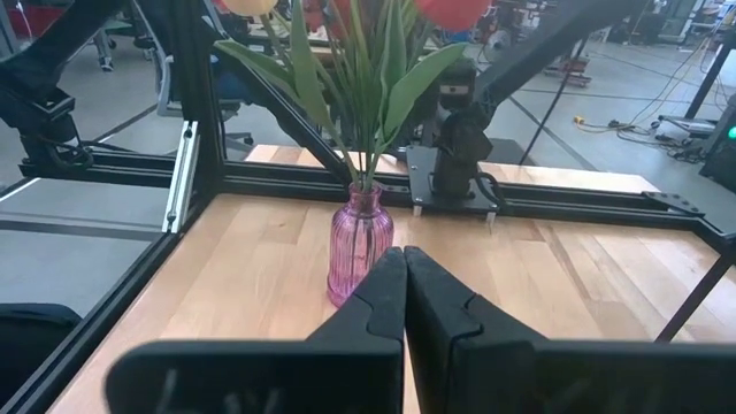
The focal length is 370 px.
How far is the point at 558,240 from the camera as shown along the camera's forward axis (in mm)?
503

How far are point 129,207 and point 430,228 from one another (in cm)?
188.9

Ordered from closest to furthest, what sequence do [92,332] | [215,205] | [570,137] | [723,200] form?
1. [92,332]
2. [215,205]
3. [723,200]
4. [570,137]

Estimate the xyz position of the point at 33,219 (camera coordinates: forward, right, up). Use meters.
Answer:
(1.771, -1.597, -0.075)

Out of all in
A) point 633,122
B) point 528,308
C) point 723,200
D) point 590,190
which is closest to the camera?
point 528,308

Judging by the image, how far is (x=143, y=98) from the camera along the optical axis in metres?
3.35

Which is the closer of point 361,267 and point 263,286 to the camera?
point 361,267

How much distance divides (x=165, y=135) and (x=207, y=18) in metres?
2.63

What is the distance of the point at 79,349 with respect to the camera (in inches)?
12.17

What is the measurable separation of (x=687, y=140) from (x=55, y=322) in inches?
163.47

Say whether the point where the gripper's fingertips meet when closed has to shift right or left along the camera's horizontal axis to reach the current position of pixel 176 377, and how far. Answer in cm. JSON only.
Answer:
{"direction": "left", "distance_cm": 2.8}

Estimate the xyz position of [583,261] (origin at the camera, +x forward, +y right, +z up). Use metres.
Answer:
(0.468, 0.275, -0.073)

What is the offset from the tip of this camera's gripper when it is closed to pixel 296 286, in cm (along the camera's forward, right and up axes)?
(28.9, -8.6, -7.1)

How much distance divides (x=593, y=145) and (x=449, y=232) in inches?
125.10

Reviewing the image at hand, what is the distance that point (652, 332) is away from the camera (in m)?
0.38

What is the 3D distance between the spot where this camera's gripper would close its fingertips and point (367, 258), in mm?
233

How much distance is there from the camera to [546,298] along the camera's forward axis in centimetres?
40.9

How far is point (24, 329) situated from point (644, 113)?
186.42 inches

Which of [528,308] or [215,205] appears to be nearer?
[528,308]

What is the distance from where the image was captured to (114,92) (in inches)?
134.48

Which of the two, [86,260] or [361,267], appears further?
[86,260]

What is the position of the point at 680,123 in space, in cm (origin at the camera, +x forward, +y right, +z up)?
(328.7, 280.4, 71.3)

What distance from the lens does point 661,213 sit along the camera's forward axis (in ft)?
1.82

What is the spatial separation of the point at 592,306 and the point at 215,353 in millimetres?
462

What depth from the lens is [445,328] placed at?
0.209 ft

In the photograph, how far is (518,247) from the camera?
48.4 cm

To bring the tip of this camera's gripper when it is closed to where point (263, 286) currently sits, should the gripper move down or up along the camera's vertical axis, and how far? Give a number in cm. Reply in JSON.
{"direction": "down", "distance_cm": 7.0}
